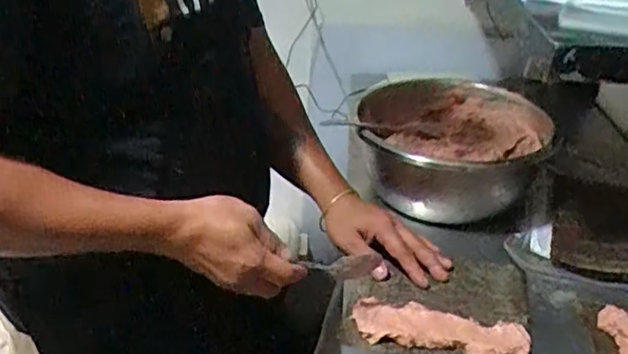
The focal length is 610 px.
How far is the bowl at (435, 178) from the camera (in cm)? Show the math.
Opposite edges: (356, 134), (554, 134)
True size ≈ 29.1 cm
Apparent size = 554 − 356 = 198 px
Distance = focal length × true size / apparent size = 610 × 29.1 / 198 = 89.7 cm
